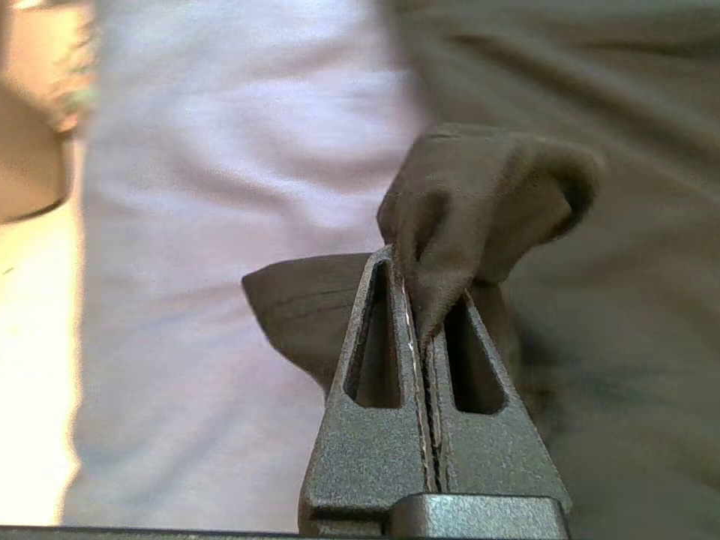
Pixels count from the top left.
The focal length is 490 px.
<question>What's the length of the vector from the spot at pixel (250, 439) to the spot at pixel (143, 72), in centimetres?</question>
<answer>About 21.2cm</answer>
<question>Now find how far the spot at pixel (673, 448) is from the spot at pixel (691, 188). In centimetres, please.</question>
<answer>About 11.5cm</answer>
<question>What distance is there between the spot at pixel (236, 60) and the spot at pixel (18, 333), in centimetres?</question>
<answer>About 90.8cm</answer>
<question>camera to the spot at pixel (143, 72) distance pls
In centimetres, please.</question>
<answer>About 27.9cm</answer>
